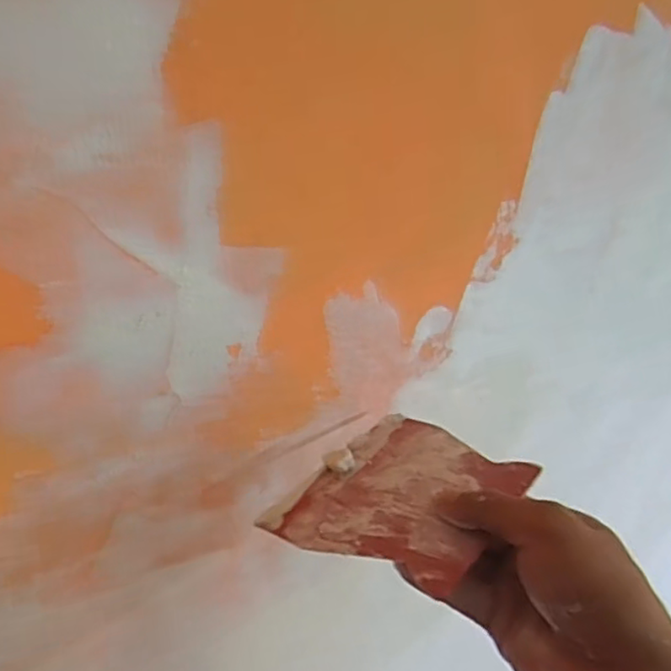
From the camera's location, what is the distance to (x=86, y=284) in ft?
0.855

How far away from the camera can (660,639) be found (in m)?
0.244

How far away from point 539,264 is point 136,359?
1.042ft

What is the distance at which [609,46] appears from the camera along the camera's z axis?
0.427 meters

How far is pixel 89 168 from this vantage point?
246 mm

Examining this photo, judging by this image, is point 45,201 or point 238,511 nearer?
point 45,201

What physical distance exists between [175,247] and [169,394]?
7.4cm

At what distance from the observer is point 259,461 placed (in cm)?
36.0

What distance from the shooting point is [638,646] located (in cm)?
24.2

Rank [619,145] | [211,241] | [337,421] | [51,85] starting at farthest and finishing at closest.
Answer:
[619,145]
[337,421]
[211,241]
[51,85]

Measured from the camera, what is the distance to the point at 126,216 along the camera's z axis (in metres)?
0.261

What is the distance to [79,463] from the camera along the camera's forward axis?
0.953 feet

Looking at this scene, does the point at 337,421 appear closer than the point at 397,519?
No

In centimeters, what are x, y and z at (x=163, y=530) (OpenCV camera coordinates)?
(-9.3, 10.5, 33.6)

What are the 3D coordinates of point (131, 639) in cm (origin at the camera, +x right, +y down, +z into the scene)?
(-11.6, 17.3, 35.3)

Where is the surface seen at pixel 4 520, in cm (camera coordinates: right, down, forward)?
(-14.8, 8.3, 27.8)

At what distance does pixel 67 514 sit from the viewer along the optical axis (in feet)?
0.967

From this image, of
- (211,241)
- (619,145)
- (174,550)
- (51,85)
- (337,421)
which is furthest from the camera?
(619,145)

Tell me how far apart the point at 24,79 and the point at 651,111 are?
455mm

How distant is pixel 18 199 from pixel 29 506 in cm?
13.8

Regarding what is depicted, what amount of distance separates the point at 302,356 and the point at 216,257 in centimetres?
8.5

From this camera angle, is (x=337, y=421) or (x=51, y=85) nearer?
(x=51, y=85)

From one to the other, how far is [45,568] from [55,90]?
21.5 cm
